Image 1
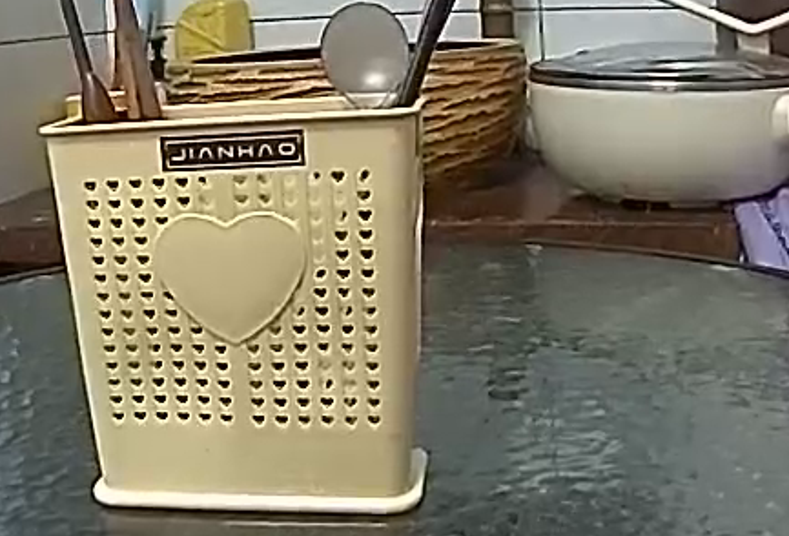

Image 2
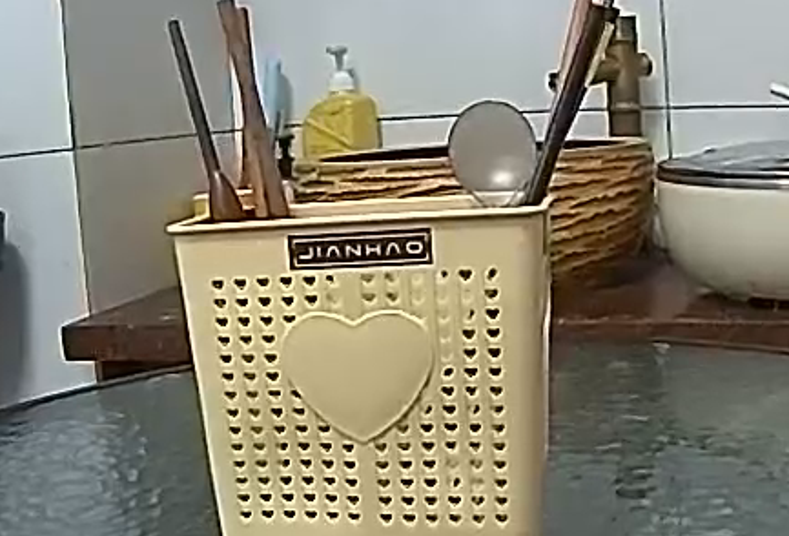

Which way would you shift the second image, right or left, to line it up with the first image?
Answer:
Left
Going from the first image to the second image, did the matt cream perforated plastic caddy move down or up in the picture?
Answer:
Down
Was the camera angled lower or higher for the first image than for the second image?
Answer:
Lower
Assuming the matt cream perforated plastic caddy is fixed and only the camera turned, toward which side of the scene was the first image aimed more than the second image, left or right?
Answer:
Right
